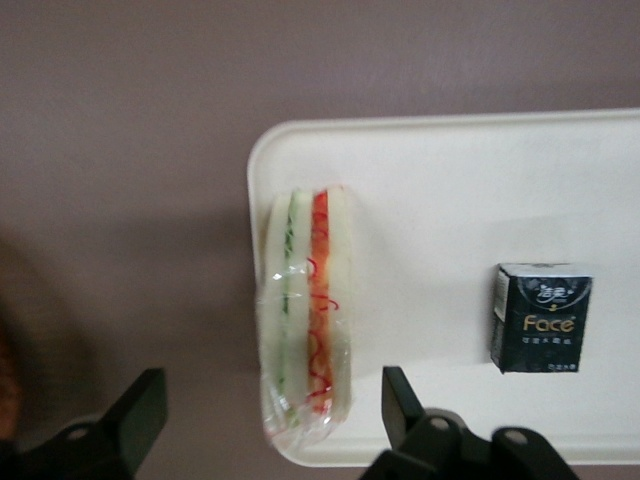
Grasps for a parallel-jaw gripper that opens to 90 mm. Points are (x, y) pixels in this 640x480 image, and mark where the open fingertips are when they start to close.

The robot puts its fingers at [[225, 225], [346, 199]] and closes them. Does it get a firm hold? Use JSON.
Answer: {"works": false, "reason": "slips"}

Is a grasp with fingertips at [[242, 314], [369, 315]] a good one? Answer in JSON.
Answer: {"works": true}

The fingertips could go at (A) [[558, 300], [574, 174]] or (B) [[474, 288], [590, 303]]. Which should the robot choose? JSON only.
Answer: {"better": "B", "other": "finger_hits_object"}

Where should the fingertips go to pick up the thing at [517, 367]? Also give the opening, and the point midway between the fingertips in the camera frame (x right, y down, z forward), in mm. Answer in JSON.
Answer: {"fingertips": [[466, 343], [590, 328]], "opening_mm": 88, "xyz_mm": [149, 66, 280]}

